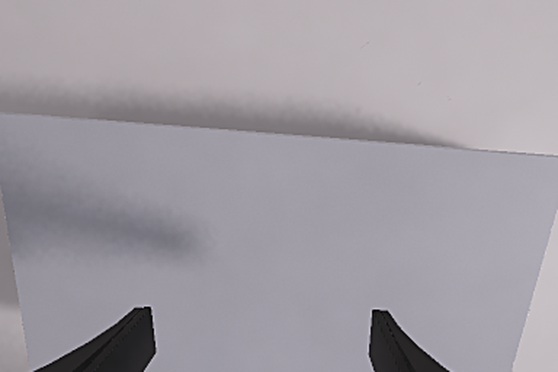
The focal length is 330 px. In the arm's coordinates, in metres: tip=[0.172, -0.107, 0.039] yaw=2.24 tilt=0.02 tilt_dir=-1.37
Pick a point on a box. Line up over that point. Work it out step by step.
Box: pixel (272, 252)
Going straight down, the gripper lands at: (274, 274)
Gap right in the picture ≈ -0.001 m
Gap up in the picture ≈ 0.011 m
Picture right, in the arm's axes = (cos(yaw), sin(yaw)) = (cos(2.24), sin(2.24)) = (-0.620, 0.784)
Picture up, in the arm's axes = (-sin(yaw), cos(yaw)) = (-0.784, -0.620)
Move = gap right * picture right + gap up * picture up = -0.001 * (-0.620, 0.784) + 0.011 * (-0.784, -0.620) = (-0.008, -0.008) m
Target = tip + move = (0.172, -0.107) + (-0.008, -0.008) = (0.164, -0.115) m
Distance to move = sqrt((-0.008)^2 + (-0.008)^2) = 0.011 m
Lined up before moving (within 0.02 m)? 0.011 < 0.02, so yes
